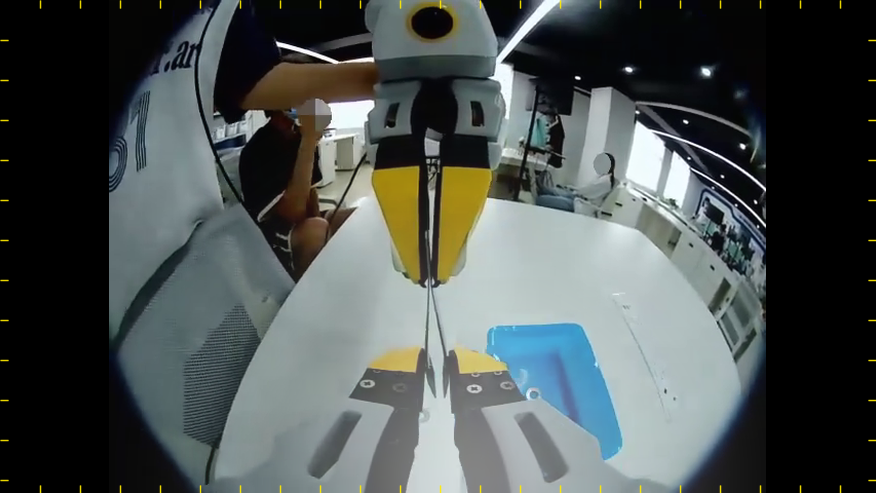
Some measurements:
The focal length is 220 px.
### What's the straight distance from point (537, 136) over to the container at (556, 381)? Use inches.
71.4

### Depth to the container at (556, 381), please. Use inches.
7.7

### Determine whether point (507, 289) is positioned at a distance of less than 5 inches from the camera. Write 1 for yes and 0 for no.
0

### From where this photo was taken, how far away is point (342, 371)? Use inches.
7.6

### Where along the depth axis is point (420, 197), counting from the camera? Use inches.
3.3

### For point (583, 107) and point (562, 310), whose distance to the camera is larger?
point (583, 107)

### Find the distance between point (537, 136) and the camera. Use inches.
57.8

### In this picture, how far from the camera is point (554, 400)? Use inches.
6.9

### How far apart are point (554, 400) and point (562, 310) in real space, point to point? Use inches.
6.2

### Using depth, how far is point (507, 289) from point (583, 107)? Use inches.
189.7

